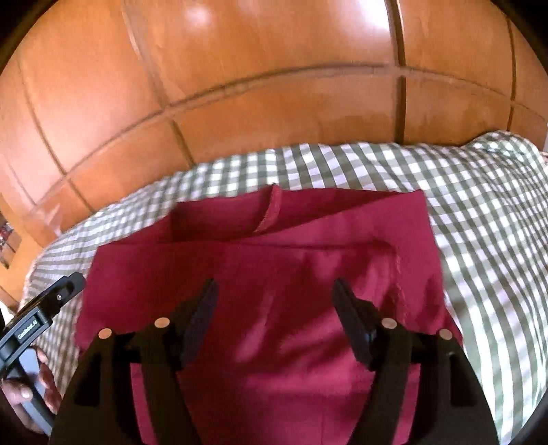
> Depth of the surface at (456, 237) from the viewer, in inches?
6.7 in
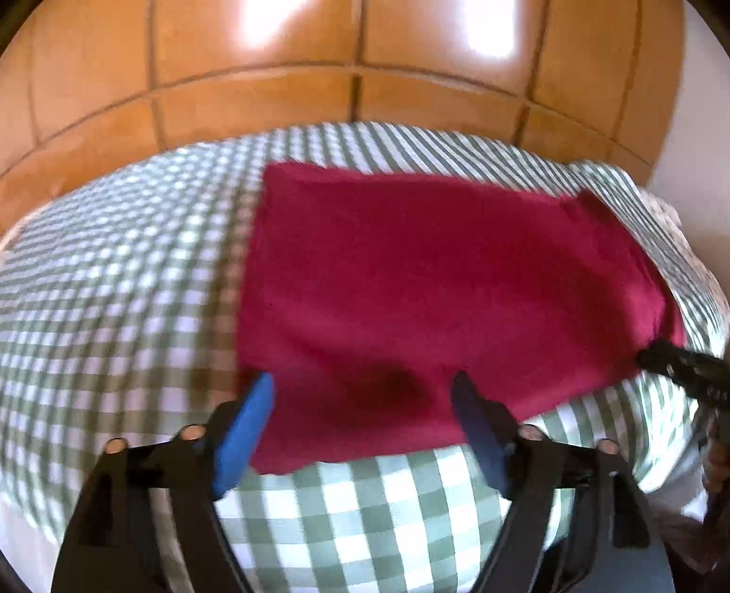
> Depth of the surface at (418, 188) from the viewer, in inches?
9.5 in
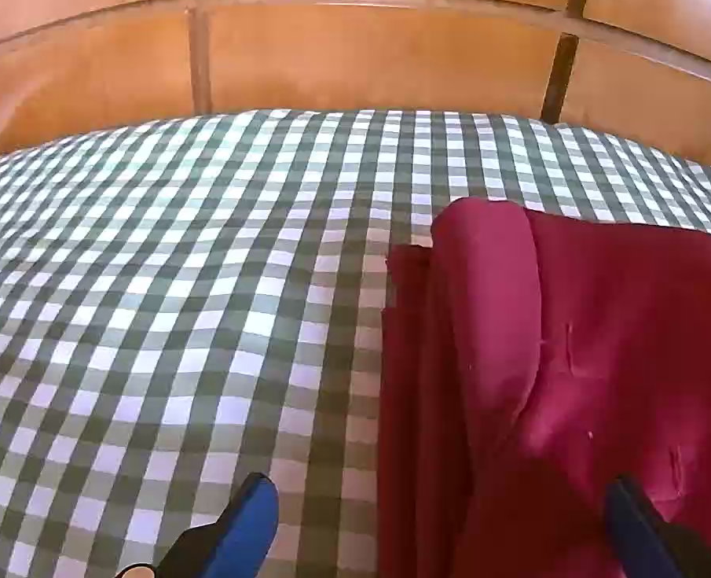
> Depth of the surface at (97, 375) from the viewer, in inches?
8.7 in
